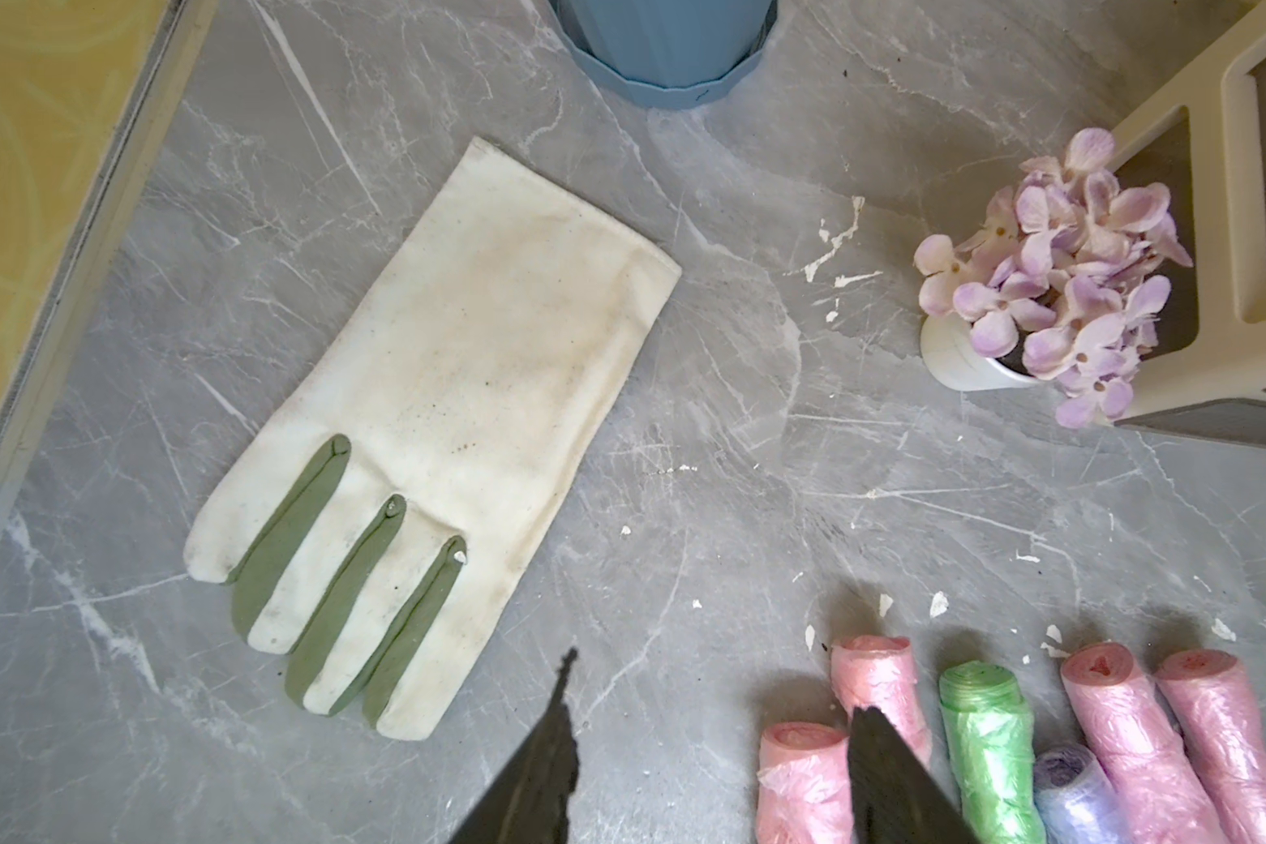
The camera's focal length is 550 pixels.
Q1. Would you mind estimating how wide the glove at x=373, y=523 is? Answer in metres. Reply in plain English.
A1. Somewhere near 0.132 m.

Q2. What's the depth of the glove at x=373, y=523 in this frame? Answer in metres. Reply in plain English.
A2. The glove at x=373, y=523 sits about 0.253 m away.

